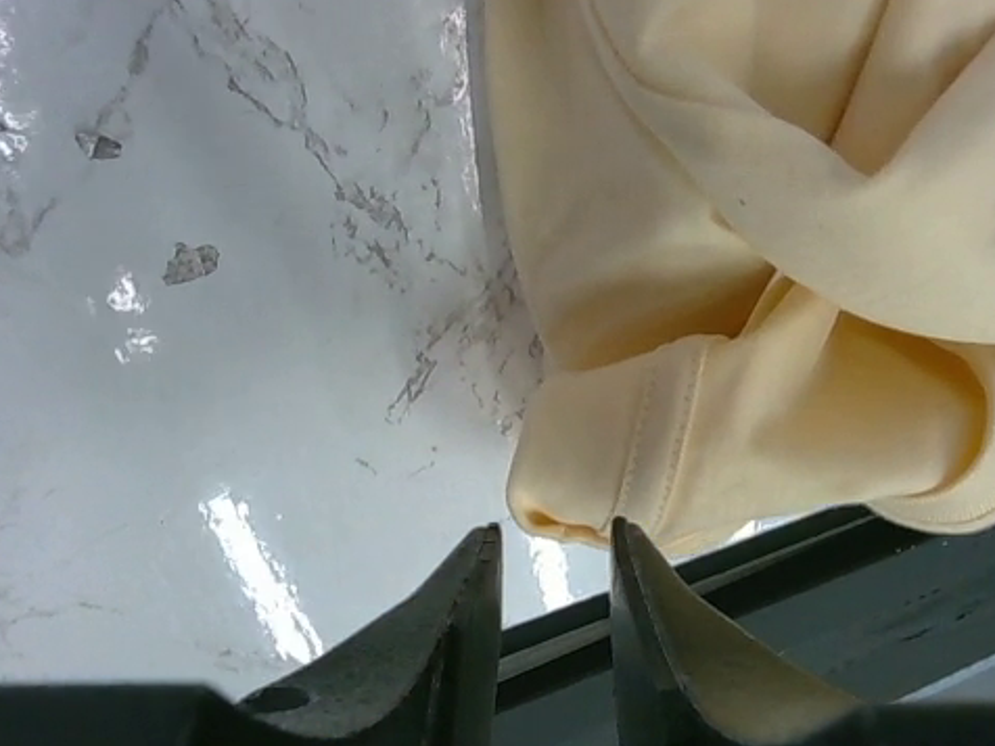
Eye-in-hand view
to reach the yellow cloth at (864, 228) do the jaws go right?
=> Yes.
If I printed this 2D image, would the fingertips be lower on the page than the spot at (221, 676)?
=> No.
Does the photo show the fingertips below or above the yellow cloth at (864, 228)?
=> Below.
